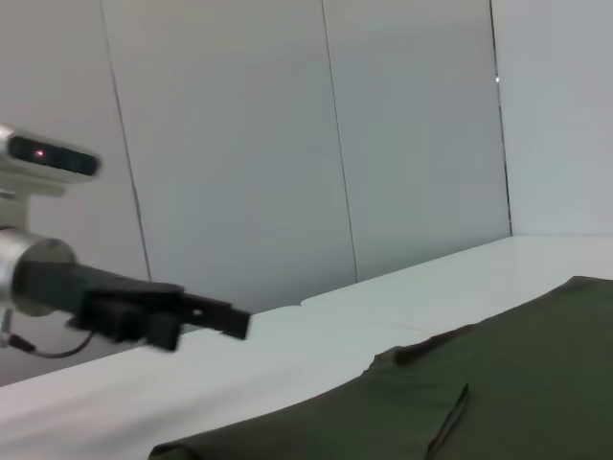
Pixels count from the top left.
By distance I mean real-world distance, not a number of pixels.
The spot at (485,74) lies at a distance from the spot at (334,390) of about 94 cm.
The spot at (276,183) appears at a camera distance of 107 cm.
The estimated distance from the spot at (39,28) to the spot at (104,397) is 57 cm.
